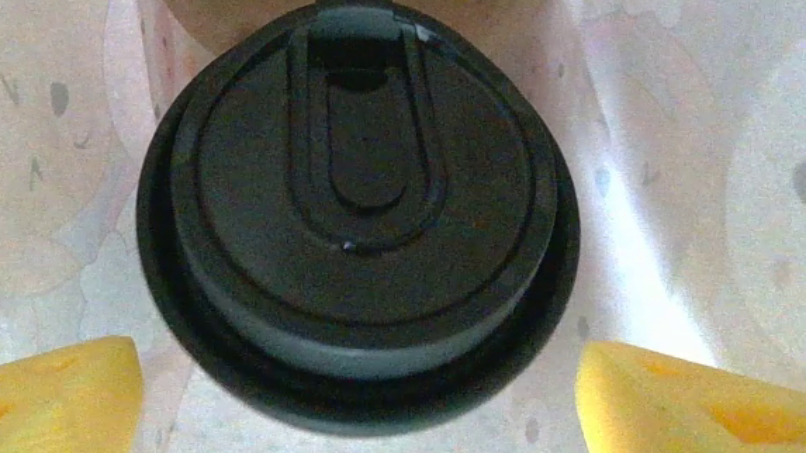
[INFO] the coffee span across: 0.080m
